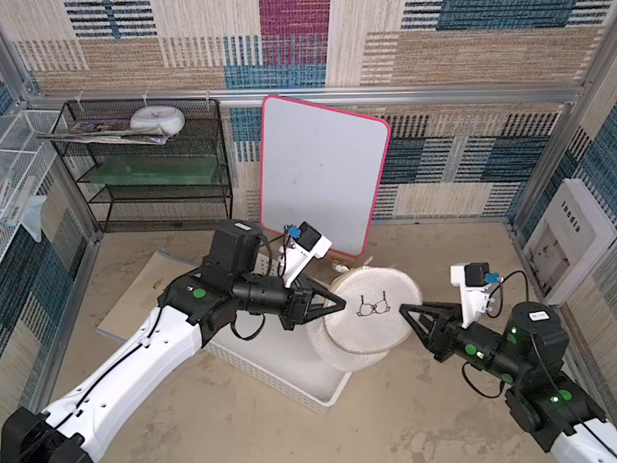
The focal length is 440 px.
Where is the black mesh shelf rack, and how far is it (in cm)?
(142, 169), 99.8 cm
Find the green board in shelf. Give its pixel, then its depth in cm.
(109, 171), 100.5 cm
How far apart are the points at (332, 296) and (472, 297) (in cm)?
20.2
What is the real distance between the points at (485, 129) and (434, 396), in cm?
63.0
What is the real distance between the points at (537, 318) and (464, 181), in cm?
70.0
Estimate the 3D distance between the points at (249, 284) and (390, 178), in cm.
67.9
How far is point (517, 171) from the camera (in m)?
1.15
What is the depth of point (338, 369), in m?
0.77
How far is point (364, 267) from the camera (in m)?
0.69
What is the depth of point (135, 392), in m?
0.47
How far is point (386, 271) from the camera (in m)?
0.69
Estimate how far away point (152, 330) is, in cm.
51.2
